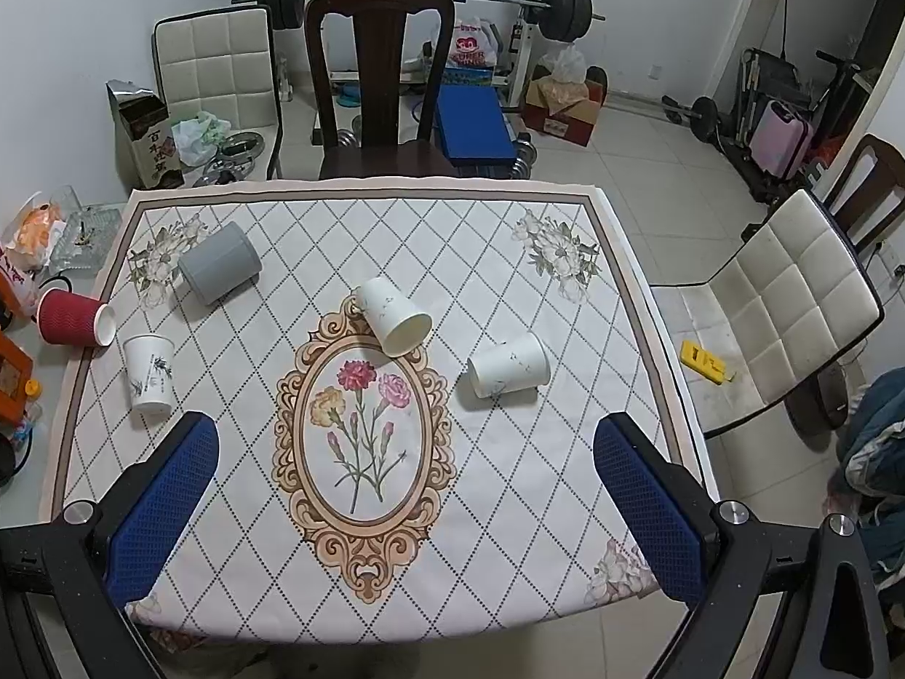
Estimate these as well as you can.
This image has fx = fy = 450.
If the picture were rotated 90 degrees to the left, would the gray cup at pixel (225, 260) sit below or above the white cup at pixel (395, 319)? below
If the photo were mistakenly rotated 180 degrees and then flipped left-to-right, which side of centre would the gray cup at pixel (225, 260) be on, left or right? left
